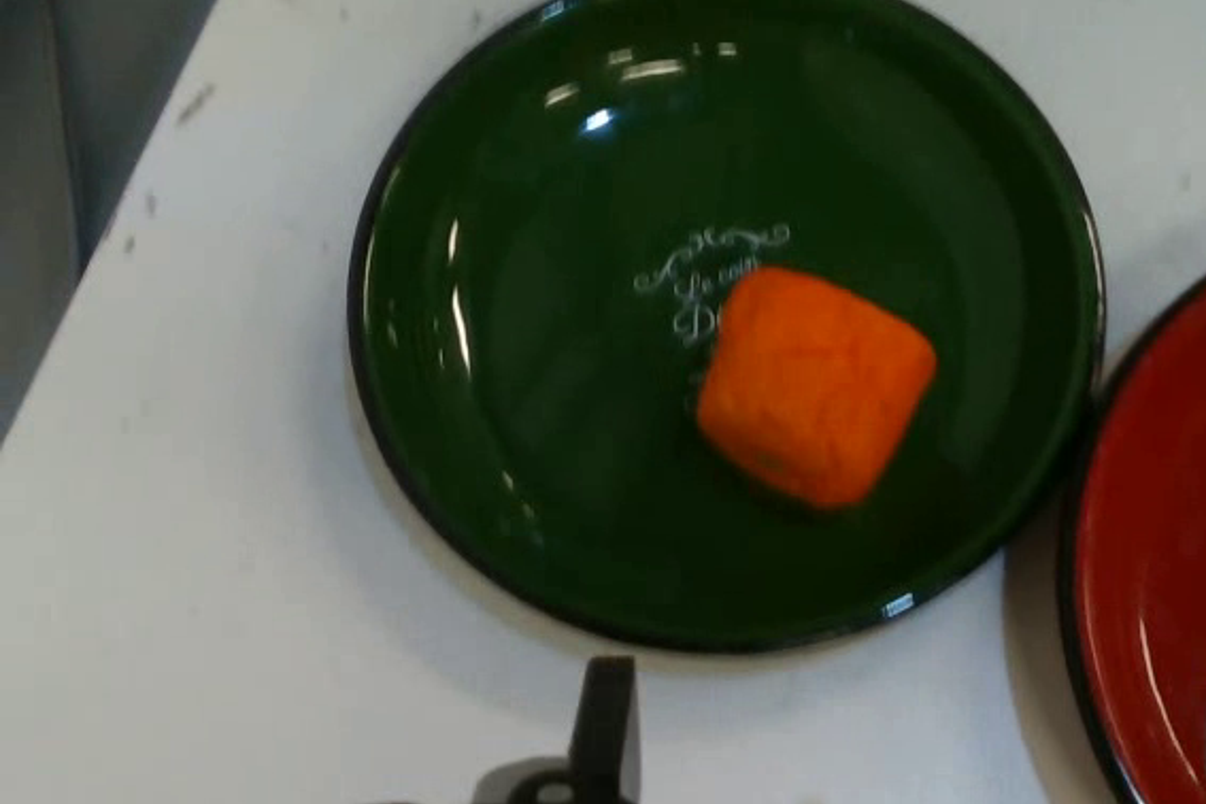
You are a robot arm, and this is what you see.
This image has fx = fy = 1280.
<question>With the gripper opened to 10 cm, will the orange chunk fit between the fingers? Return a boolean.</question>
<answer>true</answer>
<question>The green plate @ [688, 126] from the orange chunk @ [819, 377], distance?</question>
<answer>approximately 12.8 cm</answer>
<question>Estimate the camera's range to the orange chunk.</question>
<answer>approximately 34.6 cm</answer>
